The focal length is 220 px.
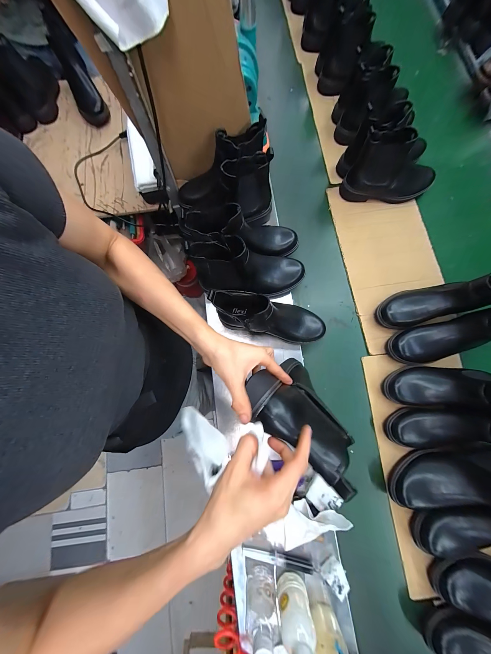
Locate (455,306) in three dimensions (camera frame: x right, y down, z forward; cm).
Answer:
(47.6, -4.6, 49.1)

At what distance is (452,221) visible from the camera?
0.71 metres

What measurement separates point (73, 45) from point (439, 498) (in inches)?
63.49

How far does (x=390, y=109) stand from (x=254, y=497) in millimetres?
851

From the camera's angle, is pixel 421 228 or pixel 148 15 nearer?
pixel 148 15

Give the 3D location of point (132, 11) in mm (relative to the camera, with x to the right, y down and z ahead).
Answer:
(-151, -424, 291)

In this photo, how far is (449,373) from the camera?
504 millimetres

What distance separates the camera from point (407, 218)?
0.65m

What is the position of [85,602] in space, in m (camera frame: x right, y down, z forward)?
(-0.160, 0.275, 0.216)

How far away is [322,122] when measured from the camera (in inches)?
31.46

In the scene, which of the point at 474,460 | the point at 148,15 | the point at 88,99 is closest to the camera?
the point at 148,15

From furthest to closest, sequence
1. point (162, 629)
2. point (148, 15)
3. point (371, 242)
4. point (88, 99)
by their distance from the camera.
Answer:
1. point (162, 629)
2. point (88, 99)
3. point (371, 242)
4. point (148, 15)

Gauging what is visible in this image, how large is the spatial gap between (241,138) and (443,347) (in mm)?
688

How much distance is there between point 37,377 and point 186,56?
0.59m

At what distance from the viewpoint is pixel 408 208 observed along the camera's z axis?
2.156 ft

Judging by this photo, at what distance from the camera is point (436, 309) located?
0.51 m

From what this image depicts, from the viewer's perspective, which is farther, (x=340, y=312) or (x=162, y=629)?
(x=162, y=629)

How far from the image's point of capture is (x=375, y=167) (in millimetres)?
583

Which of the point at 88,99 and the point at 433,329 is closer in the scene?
the point at 433,329

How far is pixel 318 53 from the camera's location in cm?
78.8

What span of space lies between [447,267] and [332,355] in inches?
19.07

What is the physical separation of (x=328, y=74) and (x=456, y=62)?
0.47m

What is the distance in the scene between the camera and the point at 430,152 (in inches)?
32.42
